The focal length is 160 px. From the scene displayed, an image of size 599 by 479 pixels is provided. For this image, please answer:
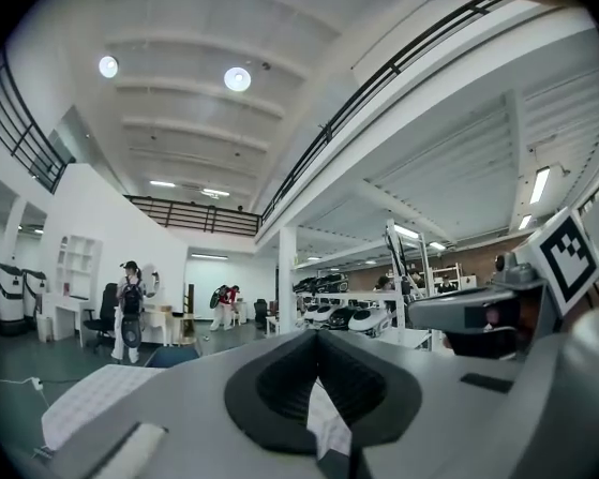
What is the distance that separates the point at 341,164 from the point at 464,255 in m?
5.644

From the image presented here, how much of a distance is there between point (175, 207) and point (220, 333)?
155.00 inches

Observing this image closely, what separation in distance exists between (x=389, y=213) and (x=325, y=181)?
1713mm

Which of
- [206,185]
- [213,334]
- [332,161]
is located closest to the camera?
[332,161]

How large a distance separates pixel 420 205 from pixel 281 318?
3.367 m

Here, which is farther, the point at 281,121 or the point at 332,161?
the point at 281,121

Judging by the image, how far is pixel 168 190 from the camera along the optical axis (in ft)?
18.803

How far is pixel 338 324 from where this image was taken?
5.232 feet

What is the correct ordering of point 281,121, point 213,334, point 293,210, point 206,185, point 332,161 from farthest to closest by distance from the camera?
1. point 206,185
2. point 281,121
3. point 213,334
4. point 293,210
5. point 332,161

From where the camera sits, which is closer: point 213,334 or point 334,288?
point 334,288

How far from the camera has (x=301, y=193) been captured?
248.0 centimetres

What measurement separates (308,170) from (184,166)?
597.3cm

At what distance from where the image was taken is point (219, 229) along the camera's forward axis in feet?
15.916

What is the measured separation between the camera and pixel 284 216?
10.076 feet

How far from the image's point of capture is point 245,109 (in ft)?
13.497

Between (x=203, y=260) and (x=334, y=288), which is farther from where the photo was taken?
(x=203, y=260)

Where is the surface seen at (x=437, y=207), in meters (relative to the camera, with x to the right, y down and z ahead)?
(2.724, -0.694, 2.576)

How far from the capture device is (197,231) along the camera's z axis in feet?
14.806

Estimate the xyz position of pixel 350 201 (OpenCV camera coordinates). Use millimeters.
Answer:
(854, -639, 2614)

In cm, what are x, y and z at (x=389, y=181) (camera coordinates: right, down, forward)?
(130.5, -87.4, 212.8)

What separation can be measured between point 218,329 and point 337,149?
5.131 metres

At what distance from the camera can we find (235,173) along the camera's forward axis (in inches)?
246.78

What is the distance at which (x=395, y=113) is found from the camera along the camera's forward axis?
3.429 feet
